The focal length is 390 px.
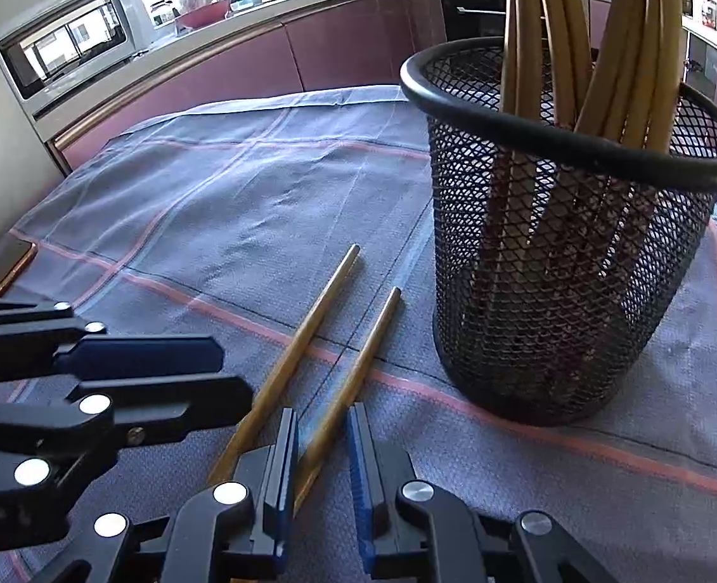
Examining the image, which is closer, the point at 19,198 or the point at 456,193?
the point at 456,193

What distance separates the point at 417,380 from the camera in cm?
13.2

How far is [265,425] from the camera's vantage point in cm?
12.8

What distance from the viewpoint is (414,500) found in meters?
0.073

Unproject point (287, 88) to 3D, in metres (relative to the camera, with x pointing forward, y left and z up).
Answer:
(0.992, 0.188, 0.584)

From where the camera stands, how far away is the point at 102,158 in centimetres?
36.8

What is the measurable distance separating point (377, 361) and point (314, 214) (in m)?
0.099

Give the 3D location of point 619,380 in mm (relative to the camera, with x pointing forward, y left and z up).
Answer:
(101, -84, -26)

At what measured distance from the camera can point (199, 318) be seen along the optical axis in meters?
0.168

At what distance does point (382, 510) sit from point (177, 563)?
0.043 m

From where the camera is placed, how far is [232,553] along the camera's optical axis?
0.060 meters

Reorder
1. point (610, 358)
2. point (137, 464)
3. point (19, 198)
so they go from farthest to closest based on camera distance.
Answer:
point (19, 198) > point (137, 464) > point (610, 358)

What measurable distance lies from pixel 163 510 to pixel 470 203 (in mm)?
135

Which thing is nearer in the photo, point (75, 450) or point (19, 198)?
point (75, 450)

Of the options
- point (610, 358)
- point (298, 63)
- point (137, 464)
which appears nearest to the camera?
point (610, 358)

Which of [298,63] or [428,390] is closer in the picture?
[428,390]

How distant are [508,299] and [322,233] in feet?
0.401

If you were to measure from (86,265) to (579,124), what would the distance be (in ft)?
0.925

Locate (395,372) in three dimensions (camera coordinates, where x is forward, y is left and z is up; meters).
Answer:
(0.135, -0.013, -0.028)

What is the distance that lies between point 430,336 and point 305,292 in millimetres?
58

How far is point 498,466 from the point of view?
10.6 cm

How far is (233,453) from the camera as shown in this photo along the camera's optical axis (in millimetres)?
119

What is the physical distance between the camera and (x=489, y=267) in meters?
0.089
